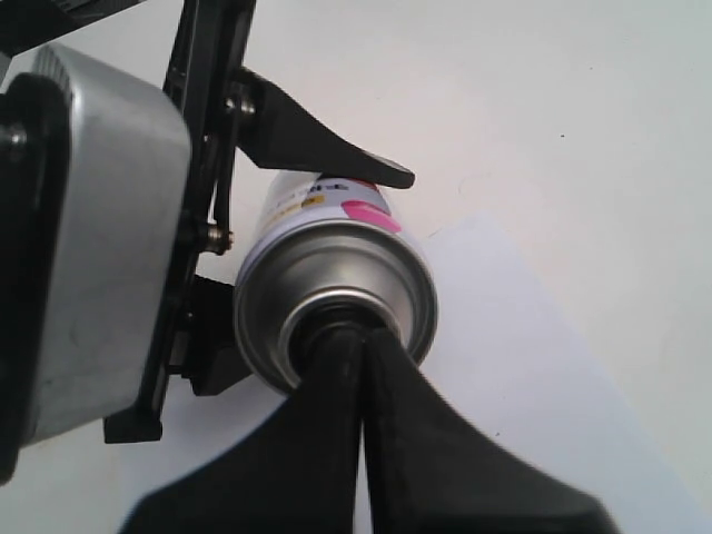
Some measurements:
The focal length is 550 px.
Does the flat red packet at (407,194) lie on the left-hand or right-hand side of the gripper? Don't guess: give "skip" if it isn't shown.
skip

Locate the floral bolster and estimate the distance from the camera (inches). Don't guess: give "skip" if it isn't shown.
skip

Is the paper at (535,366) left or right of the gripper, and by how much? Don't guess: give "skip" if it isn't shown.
Right by 3.2 inches.

